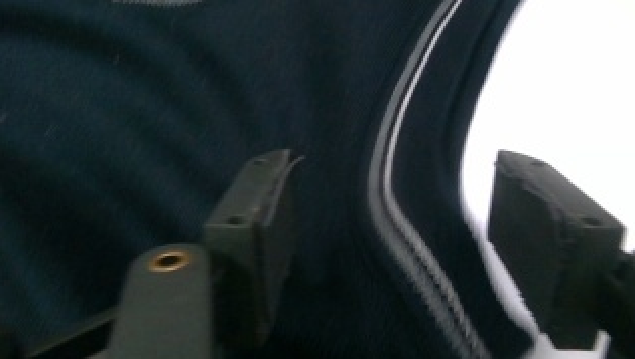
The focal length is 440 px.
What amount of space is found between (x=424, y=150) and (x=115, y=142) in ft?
0.413

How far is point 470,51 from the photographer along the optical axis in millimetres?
169

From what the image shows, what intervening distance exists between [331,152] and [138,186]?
0.075 m

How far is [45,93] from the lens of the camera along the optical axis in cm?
21.8

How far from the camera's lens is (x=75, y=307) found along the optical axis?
0.483ft

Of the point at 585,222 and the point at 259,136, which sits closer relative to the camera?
the point at 585,222

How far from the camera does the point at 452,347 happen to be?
111 mm

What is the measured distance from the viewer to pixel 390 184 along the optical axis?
0.148m

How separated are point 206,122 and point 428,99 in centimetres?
9.0

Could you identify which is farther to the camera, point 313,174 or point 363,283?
point 313,174

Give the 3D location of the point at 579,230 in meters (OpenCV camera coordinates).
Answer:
(0.042, 0.008, 0.067)

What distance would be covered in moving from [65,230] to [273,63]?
103mm

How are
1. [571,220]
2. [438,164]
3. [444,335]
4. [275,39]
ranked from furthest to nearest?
[275,39]
[438,164]
[444,335]
[571,220]

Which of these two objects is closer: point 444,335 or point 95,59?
point 444,335

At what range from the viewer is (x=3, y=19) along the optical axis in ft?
0.865

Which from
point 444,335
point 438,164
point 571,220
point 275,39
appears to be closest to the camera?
point 571,220

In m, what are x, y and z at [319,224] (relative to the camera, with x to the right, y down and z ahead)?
(0.001, 0.016, 0.153)

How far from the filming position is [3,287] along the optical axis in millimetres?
158

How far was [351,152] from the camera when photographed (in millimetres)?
162

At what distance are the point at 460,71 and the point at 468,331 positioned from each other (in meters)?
0.099

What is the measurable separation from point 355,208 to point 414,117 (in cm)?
4.2

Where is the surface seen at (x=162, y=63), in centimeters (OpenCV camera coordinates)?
(-7.1, -5.4, 20.9)

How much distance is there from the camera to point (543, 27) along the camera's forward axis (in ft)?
0.601
